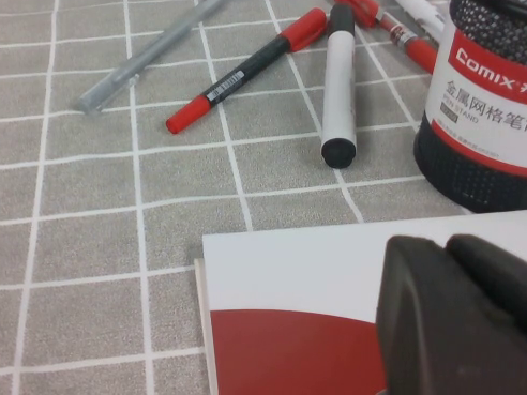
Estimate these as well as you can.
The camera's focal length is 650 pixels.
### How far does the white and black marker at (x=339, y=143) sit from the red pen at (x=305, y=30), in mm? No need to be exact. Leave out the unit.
111

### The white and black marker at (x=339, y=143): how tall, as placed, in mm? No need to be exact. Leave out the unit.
15

